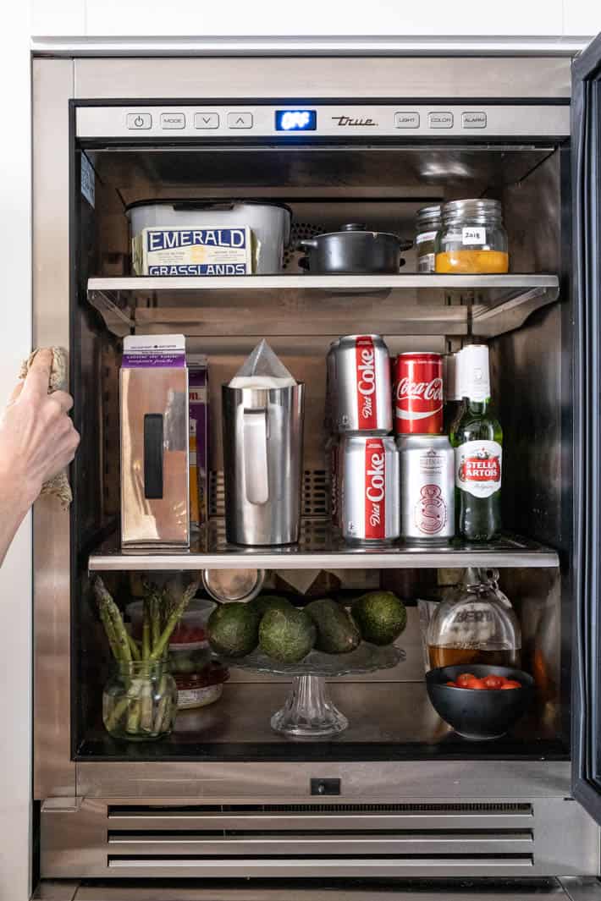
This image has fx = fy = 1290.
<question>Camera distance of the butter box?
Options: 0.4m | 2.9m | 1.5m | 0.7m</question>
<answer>1.5m</answer>
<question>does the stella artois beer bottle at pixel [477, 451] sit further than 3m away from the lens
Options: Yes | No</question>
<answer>No</answer>
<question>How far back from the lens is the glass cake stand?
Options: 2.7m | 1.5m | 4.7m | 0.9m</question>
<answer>1.5m</answer>
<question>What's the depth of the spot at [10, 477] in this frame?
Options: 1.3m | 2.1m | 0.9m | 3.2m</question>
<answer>1.3m</answer>
